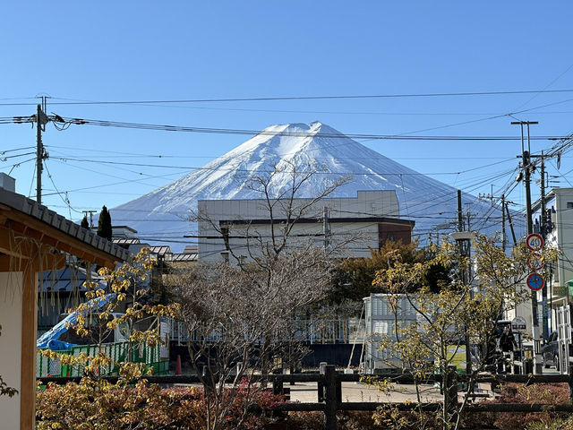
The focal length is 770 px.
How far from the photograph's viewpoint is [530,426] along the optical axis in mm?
10633

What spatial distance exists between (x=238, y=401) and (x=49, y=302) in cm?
405

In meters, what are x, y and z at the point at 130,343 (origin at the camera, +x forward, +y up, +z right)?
(9.37, -1.56, -1.90)

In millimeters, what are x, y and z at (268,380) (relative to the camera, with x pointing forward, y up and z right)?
(11602, -2485, -276)

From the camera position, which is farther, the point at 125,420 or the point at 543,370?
the point at 543,370

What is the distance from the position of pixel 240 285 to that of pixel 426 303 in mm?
16975

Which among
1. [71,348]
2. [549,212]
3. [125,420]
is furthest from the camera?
[549,212]

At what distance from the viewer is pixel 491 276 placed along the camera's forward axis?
379 inches

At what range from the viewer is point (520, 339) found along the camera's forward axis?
22.2 meters

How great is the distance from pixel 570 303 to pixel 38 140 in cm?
2426

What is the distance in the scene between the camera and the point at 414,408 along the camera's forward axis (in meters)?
10.6

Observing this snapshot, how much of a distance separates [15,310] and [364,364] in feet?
68.7

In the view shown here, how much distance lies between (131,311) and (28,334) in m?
1.49

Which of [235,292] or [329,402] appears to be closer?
[329,402]

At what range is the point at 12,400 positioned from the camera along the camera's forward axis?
314 inches

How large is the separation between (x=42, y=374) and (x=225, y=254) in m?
18.6

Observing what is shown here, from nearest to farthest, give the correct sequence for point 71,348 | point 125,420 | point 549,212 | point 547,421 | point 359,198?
point 125,420
point 547,421
point 71,348
point 549,212
point 359,198

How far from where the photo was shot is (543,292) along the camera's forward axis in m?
30.1

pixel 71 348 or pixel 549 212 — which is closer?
pixel 71 348

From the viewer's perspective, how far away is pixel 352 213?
195ft

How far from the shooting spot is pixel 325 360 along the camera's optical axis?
33781 millimetres

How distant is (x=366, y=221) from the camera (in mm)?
54469

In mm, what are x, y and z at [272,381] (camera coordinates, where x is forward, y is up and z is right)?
(11953, -2575, -215)
